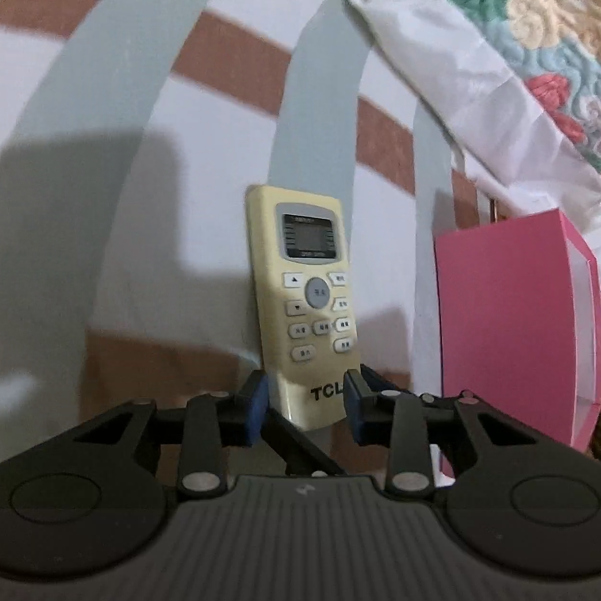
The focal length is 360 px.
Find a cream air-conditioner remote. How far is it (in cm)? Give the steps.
Location: (303, 297)
Edge pixels: (291, 189), (318, 428)
Span in the image = sqrt((318 - 291)^2 + (428 - 189)^2) = 241 px
Real span: about 11.4 cm
Distance from the camera = focal length * real span / span in the image = 360 * 11.4 / 241 = 17.0 cm
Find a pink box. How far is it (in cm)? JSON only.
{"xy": [509, 325], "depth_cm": 21.7}
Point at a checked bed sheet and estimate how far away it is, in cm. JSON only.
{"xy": [107, 191], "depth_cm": 12.4}
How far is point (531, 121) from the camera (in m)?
0.26
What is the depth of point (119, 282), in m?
0.12
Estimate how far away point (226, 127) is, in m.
0.16
